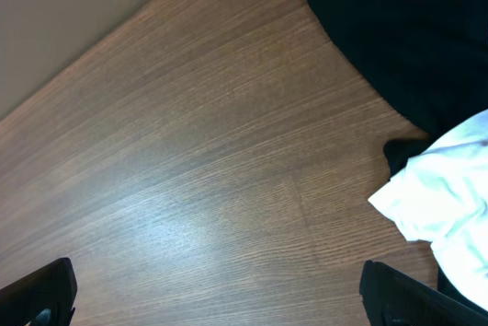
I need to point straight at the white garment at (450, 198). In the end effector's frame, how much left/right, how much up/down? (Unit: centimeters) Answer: 18.0 cm right and 5.1 cm down.
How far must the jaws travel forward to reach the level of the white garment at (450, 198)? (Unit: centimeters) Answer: 13.3 cm.
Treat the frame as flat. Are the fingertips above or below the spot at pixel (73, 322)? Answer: Above.
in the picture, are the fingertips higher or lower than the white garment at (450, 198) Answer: Lower.
